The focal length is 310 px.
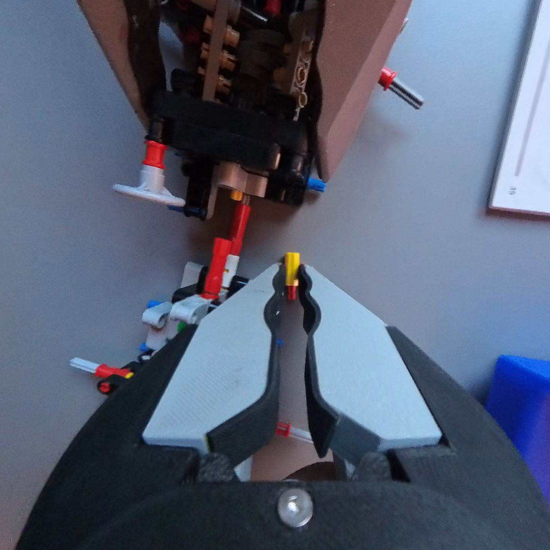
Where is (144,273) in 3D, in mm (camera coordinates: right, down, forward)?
(-68, 0, 166)

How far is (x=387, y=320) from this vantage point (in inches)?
5.98

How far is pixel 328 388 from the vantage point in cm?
7.2

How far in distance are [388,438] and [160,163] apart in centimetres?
10.8

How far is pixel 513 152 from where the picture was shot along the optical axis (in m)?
0.13

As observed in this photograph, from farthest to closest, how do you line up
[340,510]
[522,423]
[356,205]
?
[356,205] → [522,423] → [340,510]

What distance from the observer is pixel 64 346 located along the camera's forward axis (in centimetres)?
17.7

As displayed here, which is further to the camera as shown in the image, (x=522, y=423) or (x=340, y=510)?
(x=522, y=423)

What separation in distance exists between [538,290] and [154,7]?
0.623 feet

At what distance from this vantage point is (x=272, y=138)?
103mm

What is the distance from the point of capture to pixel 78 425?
18.2 cm

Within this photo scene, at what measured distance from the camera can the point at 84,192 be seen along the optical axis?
165 mm

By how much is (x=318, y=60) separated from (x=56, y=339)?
0.614ft

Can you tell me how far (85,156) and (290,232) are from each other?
0.356 feet

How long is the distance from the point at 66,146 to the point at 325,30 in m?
0.14

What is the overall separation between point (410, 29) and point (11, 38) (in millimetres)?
183

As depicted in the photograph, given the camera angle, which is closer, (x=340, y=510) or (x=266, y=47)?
(x=340, y=510)

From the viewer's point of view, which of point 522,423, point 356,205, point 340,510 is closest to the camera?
point 340,510

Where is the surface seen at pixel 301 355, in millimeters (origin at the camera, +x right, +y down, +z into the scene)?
(15, 44, 160)

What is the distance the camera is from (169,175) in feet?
0.52

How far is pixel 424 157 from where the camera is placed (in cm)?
14.1

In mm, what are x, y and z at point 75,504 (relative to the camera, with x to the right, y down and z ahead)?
(-35, 40, 53)

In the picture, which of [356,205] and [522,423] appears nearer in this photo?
[522,423]
